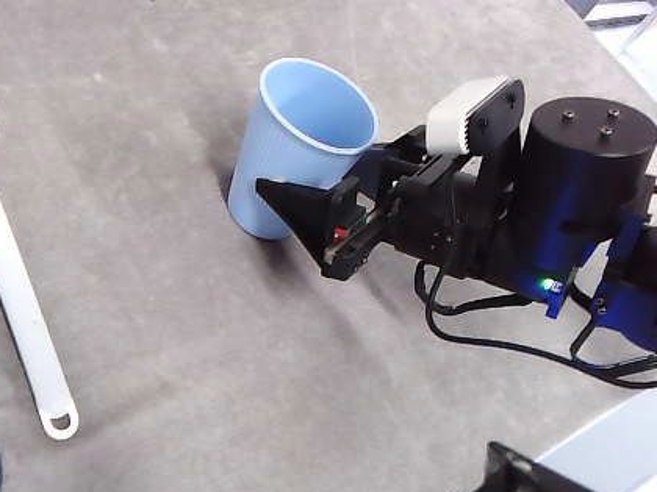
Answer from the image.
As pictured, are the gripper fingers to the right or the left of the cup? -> left
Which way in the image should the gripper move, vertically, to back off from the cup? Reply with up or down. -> down
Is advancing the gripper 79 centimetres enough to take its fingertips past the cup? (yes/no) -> Yes
